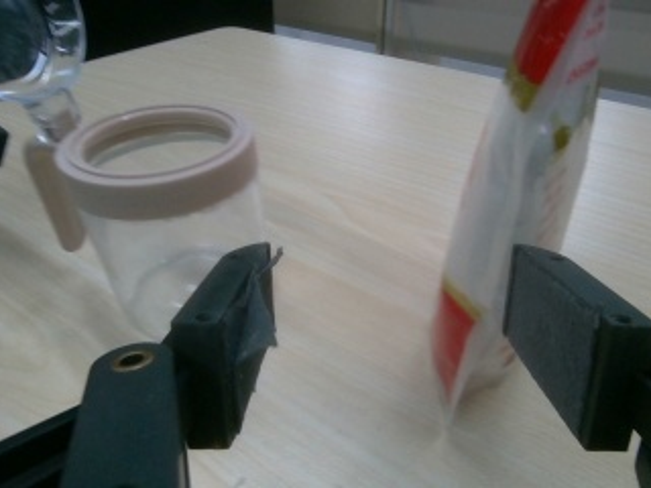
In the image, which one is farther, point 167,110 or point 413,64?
point 413,64

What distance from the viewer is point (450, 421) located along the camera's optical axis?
18.2cm

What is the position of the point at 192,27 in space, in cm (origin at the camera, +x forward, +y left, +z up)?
(112.5, 33.3, 54.5)

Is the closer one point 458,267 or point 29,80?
point 458,267

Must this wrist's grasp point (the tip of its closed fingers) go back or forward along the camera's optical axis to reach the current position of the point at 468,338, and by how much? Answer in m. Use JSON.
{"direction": "forward", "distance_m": 0.042}

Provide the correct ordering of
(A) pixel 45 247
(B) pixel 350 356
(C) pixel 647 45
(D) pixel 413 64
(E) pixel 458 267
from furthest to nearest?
1. (C) pixel 647 45
2. (D) pixel 413 64
3. (A) pixel 45 247
4. (B) pixel 350 356
5. (E) pixel 458 267

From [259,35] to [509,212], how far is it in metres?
0.64

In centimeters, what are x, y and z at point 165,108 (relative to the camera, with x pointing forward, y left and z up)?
(21.5, 7.6, 6.5)

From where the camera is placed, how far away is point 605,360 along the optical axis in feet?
0.22

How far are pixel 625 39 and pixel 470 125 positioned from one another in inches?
45.72

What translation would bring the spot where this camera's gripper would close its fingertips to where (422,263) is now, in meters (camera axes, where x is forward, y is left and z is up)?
(0.150, -0.043, -0.005)

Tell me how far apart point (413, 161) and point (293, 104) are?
0.16 metres

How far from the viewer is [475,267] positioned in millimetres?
140

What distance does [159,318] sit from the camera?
0.688 ft

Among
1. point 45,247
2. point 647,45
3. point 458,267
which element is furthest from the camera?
point 647,45

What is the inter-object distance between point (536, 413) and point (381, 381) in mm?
67

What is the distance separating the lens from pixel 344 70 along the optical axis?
0.54 m

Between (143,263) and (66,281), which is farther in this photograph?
(66,281)

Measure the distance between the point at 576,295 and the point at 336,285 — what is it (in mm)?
177

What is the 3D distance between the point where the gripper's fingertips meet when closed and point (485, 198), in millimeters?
44

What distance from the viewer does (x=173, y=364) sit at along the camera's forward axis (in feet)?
0.22

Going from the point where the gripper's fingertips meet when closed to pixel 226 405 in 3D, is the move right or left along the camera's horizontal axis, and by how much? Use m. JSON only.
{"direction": "left", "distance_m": 0.031}

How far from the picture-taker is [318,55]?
1.920 ft

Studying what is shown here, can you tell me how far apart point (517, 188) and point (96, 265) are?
9.49 inches

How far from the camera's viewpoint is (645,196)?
0.32m

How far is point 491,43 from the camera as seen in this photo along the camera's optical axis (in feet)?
4.80

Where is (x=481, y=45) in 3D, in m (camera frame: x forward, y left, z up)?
(1.487, -0.536, 0.682)
